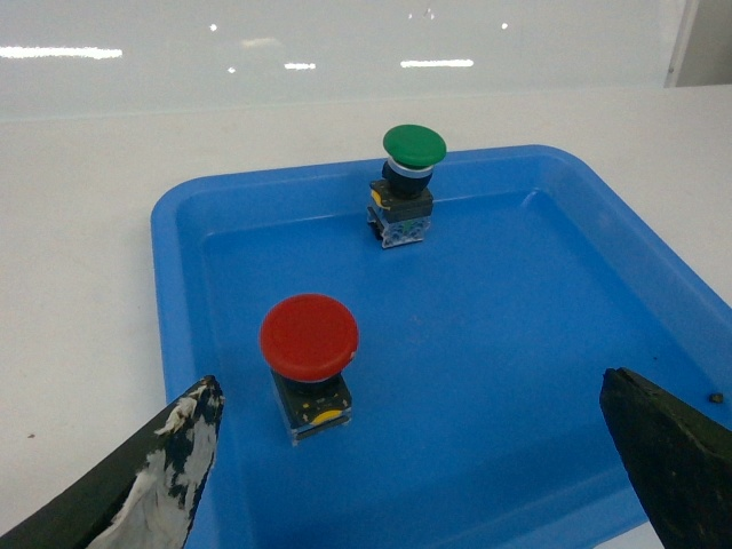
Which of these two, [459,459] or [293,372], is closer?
[293,372]

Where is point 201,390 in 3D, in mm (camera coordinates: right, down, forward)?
(-34, 20, 89)

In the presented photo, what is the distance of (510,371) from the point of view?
0.269 meters

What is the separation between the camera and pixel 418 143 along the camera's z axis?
0.270 m

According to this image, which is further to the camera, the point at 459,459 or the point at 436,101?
the point at 436,101

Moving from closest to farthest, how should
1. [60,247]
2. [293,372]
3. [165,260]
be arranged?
[293,372] < [165,260] < [60,247]

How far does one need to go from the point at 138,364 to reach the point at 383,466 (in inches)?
5.42

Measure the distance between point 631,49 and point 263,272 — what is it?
559 mm

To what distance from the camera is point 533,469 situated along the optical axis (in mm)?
232

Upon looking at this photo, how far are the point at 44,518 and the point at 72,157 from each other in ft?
1.161

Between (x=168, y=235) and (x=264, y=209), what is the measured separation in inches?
2.69

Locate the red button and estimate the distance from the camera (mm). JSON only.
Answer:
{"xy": [308, 339], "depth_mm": 175}

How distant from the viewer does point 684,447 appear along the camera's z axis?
3.06 inches

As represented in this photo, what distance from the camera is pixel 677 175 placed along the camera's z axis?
1.460 ft

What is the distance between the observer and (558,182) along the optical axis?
381mm

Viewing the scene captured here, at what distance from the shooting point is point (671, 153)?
0.474m

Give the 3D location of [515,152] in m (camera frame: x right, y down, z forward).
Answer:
(0.112, -0.109, 0.369)

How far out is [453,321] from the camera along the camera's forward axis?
0.287m
